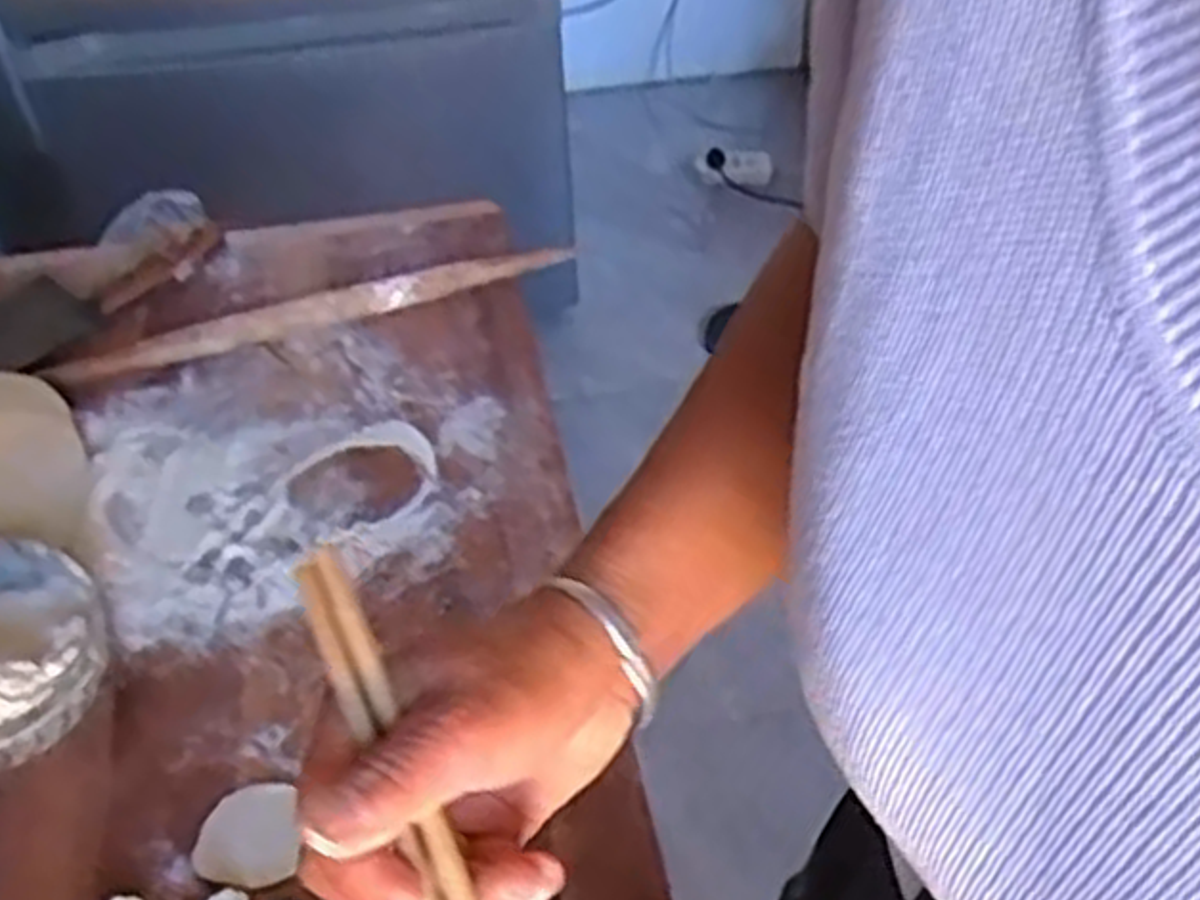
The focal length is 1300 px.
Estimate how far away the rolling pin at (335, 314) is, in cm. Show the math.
Opposite edges: (47, 377), (571, 251)
True size ≈ 40.0 cm
Apparent size = sqrt((571 - 47)^2 + (377 - 251)^2) = 539 px
Distance = focal length * true size / apparent size = 1300 * 40.0 / 539 = 96.5 cm
